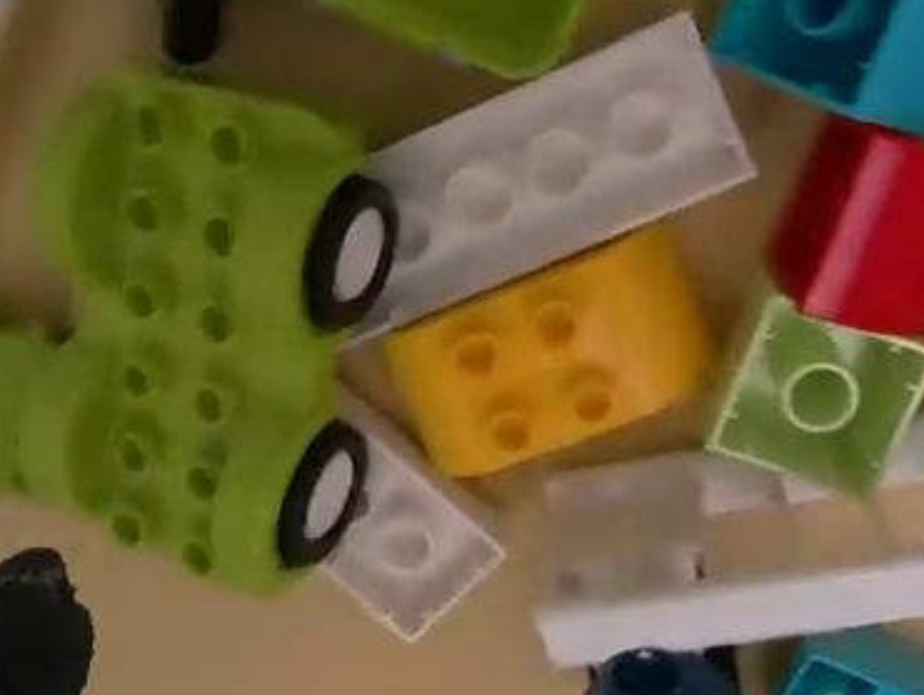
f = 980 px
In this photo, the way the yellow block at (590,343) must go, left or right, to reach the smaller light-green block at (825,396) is right.
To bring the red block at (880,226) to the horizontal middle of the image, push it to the left.
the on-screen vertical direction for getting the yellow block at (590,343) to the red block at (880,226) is up
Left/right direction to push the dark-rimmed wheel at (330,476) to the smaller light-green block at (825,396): right.
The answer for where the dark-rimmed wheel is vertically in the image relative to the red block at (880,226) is down.
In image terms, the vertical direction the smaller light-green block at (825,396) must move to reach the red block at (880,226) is up.
